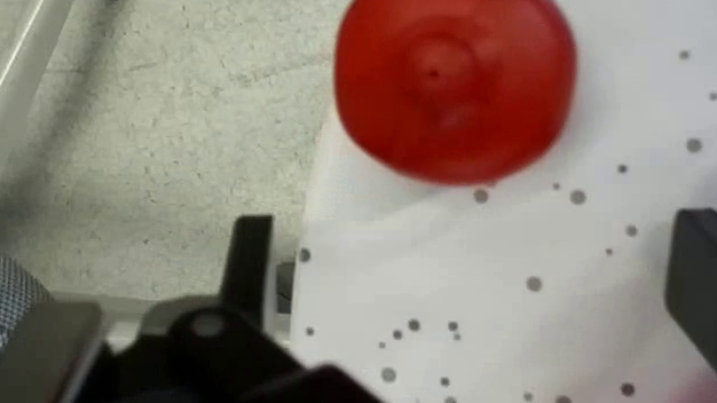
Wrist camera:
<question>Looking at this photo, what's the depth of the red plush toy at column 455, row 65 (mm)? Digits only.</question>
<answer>140</answer>
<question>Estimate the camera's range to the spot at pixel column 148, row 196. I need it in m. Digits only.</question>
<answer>0.766</answer>
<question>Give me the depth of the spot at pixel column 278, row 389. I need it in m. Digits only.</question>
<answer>0.096</answer>
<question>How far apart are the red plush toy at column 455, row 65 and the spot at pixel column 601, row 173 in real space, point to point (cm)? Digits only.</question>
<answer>4.8</answer>
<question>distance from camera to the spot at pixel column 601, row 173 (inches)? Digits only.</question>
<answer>6.7</answer>
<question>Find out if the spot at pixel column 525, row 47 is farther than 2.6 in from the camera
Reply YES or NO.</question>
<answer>YES</answer>
